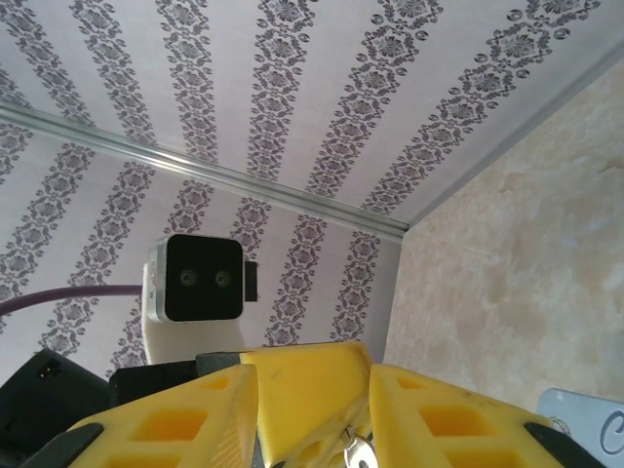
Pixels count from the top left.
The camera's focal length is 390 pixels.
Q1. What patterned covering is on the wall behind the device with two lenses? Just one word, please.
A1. Wallpaper

Q2. Depth-wise, the spot located at (585, 420) or the spot at (35, 110): which comes first? Use a full sentence.
A2. Of the spot located at (585, 420) and the spot at (35, 110), nearest the camera position is the spot located at (585, 420).

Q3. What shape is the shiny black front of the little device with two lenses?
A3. Square with rounded corners

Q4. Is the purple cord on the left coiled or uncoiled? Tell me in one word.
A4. Uncoiled

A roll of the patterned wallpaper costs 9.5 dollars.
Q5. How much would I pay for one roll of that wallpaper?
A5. One roll costs 9.5 dollars.

